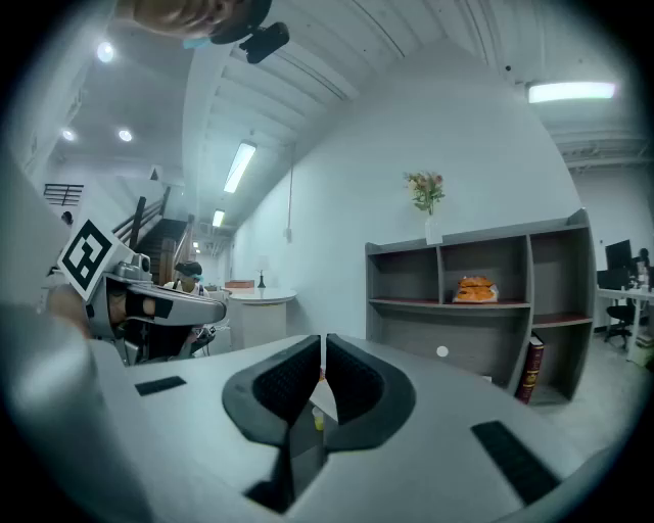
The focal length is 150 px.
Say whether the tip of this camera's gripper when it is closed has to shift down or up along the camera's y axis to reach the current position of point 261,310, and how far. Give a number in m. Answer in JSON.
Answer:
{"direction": "down", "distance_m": 0.237}

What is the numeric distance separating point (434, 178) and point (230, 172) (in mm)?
2609

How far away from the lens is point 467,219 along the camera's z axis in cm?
50.2

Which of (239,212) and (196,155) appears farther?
(239,212)

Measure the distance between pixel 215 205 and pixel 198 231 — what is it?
112.2cm

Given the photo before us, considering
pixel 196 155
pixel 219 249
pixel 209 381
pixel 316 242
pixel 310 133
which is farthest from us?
pixel 219 249

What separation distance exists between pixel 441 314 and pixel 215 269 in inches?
207.55

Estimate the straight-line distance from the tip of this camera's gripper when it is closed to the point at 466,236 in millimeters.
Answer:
695

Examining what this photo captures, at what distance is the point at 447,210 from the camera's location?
0.566m

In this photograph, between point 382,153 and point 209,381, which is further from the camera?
point 382,153

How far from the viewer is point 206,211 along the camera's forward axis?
356.2 cm

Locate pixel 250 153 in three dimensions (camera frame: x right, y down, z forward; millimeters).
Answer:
(-1008, -1405, 1693)

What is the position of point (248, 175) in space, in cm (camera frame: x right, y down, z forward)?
(-145.4, -157.4, 249.4)

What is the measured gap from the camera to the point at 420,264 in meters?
0.646

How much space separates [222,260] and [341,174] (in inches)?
179.79

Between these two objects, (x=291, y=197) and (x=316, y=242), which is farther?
(x=291, y=197)

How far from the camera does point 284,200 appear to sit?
1.792 m

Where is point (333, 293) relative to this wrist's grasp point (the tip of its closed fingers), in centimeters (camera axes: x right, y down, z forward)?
(5.4, 18.5, 95.0)

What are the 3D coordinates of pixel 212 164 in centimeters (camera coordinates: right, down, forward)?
(-205.1, -169.2, 212.7)

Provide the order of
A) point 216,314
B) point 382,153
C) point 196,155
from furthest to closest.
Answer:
point 196,155
point 382,153
point 216,314

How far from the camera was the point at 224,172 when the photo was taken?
2.341 metres

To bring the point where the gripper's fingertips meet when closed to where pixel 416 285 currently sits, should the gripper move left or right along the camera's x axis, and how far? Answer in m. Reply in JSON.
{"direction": "right", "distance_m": 0.421}

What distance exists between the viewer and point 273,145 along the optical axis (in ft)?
6.345

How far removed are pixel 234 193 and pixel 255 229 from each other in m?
1.321

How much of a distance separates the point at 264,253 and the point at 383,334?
1859mm

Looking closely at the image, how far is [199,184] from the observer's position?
2.531 m

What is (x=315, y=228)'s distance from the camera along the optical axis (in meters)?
1.280
